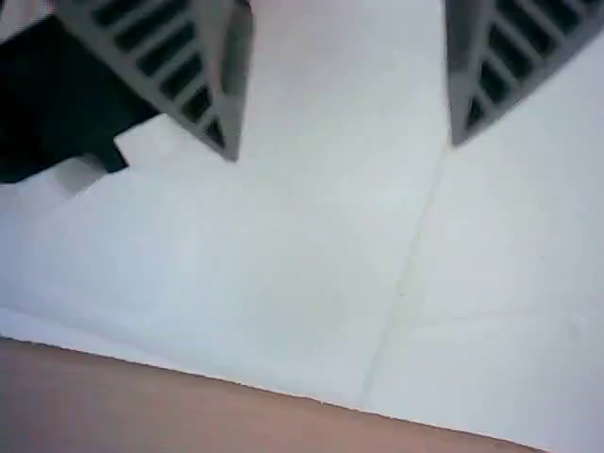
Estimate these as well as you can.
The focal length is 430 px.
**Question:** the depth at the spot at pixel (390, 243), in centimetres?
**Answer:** 28.1 cm

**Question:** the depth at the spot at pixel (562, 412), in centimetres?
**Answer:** 29.7 cm

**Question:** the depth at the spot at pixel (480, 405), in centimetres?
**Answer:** 29.2 cm

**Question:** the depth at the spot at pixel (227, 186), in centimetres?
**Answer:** 27.3 cm

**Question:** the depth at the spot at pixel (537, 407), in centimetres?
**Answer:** 29.6 cm

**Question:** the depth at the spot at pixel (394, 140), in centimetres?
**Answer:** 26.9 cm

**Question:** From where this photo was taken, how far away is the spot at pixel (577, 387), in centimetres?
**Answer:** 29.7 cm

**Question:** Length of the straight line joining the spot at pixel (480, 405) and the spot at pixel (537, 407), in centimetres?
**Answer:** 4.1 cm

